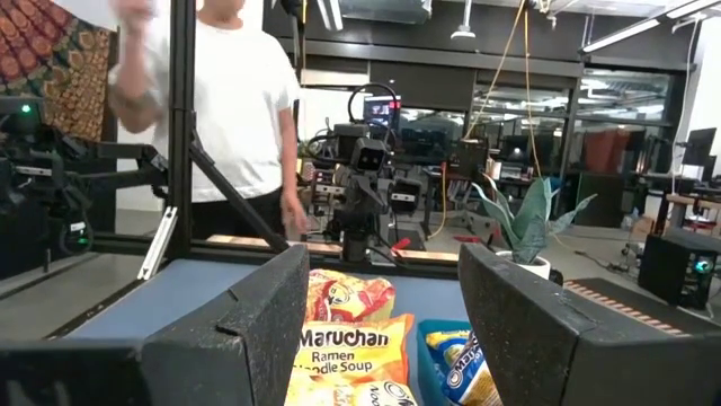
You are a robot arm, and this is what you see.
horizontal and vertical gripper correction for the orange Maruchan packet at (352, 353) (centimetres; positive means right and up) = (-2, -16)
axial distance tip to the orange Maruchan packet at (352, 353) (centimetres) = 14
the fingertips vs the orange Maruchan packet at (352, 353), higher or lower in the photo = higher
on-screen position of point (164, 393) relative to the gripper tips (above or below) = below
